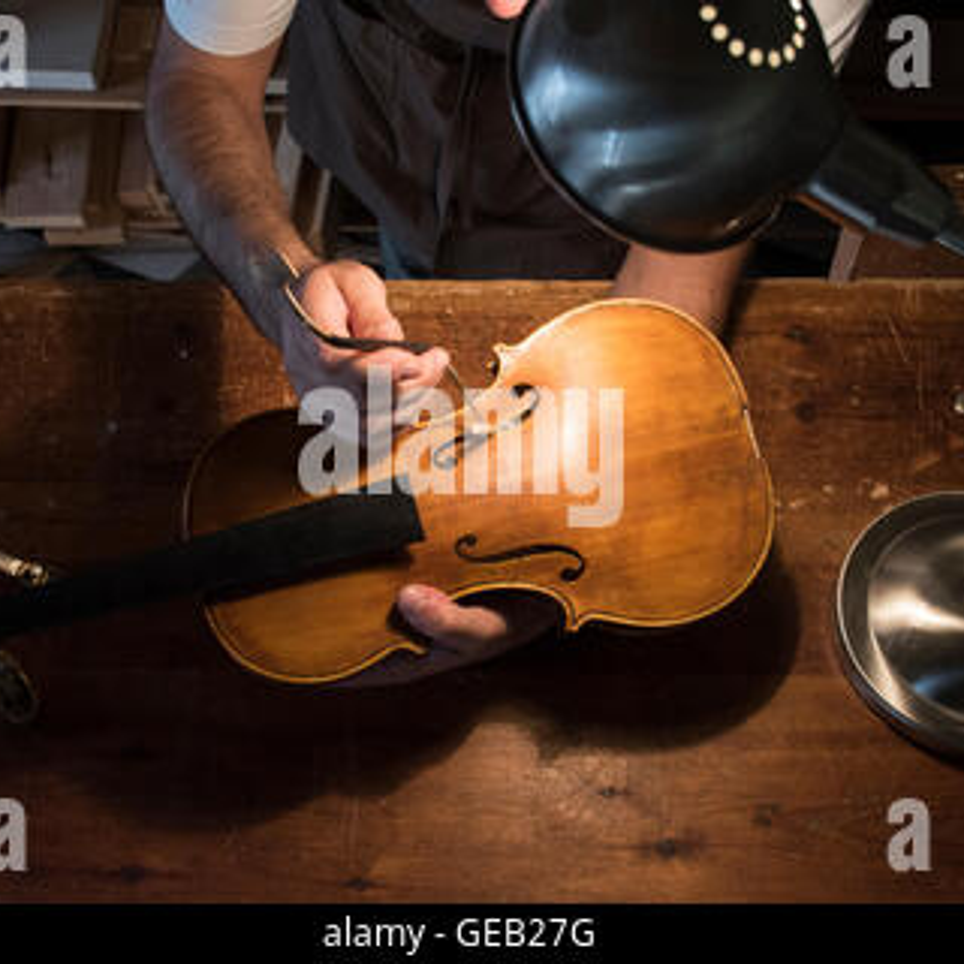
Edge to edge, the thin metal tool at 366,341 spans 0.8 centimetres.
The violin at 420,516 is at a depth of 81.4 centimetres.
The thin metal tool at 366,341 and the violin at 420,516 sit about 11.2 centimetres from each other.
